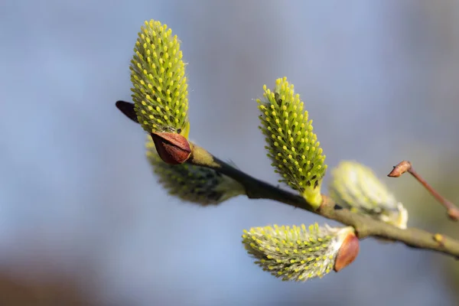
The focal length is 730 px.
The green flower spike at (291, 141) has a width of 9 mm.
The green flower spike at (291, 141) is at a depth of 140 mm.
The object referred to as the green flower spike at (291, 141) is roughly 26 mm long.
